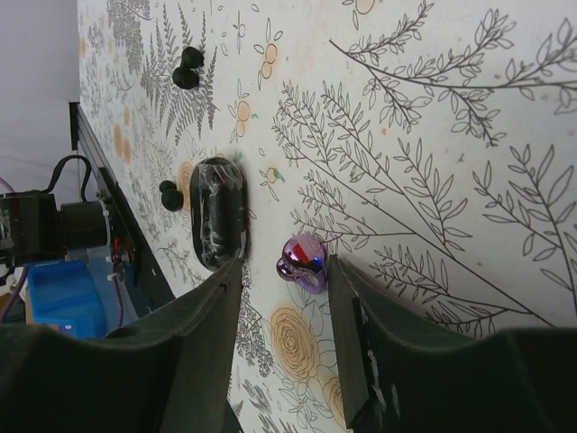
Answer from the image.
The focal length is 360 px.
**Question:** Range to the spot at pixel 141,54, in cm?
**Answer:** 32.5 cm

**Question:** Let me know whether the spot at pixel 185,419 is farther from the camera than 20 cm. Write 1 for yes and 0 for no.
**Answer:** 0

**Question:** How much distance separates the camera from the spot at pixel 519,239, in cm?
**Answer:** 9.5 cm

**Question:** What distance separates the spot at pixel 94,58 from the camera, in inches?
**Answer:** 18.9 in

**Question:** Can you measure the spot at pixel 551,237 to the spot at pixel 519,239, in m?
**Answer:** 0.007 m

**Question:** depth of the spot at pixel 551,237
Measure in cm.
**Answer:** 8.9 cm

